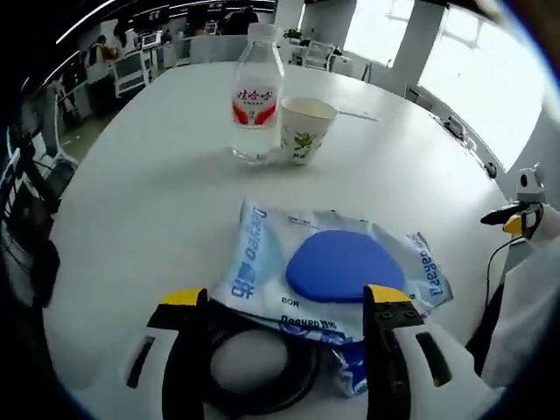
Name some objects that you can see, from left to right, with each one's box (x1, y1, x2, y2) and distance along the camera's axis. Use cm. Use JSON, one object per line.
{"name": "blue wet wipes pack", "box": [212, 200, 452, 345], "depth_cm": 12.3}
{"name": "clear plastic water bottle", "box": [232, 23, 284, 164], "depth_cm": 15.4}
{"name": "white paper cup", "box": [281, 97, 337, 164], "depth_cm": 19.2}
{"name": "white office chair", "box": [302, 41, 335, 72], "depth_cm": 226.9}

